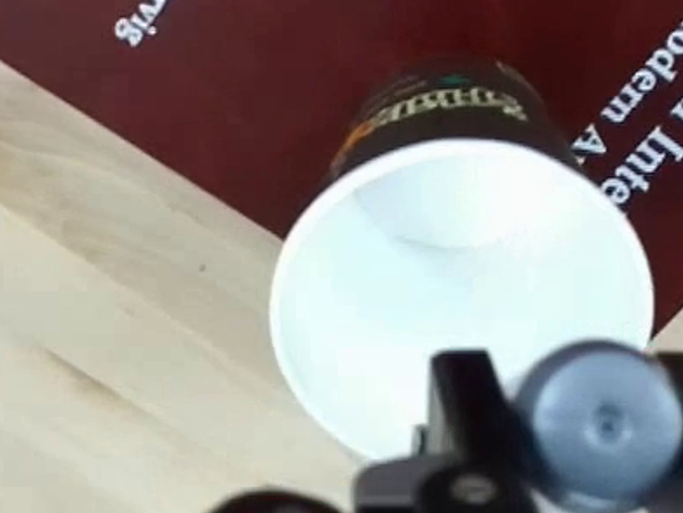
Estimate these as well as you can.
**Question:** In terms of distance to the camera, which is greater: point (46, 147) or point (375, 348)?
**Answer:** Point (46, 147)

**Question:** Tell me the distance between the camera and point (474, 88). No need to be exact. Say it as you would aloud.
**Answer:** Thirty-three centimetres

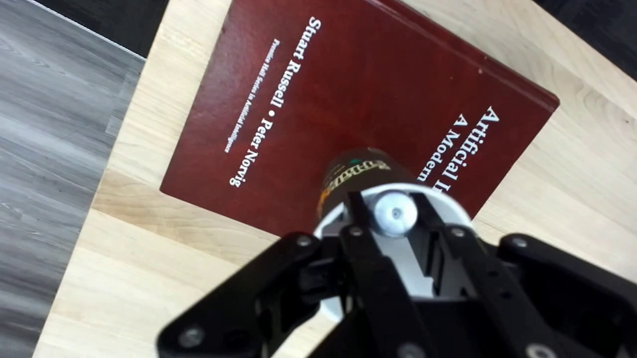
**Question:** In terms of distance to the camera, which is greater: point (590, 103) or point (603, 24)?
**Answer:** Point (603, 24)

**Question:** Tell me the distance between the camera and point (6, 231). No need to be exact. Say it as you would aloud.
**Answer:** One hundred twenty-four centimetres

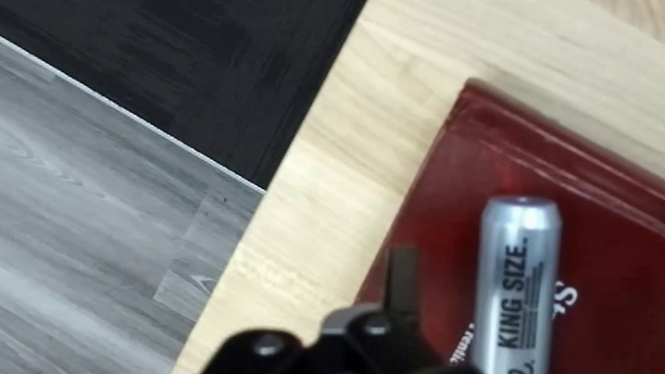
**Question:** In terms of distance to the camera, which is greater: point (152, 251) or point (322, 157)?
**Answer:** Point (152, 251)

**Question:** Tell me the distance between the camera and point (188, 102). No need to be exact. Say it as you would aloud.
**Answer:** One hundred fifteen centimetres

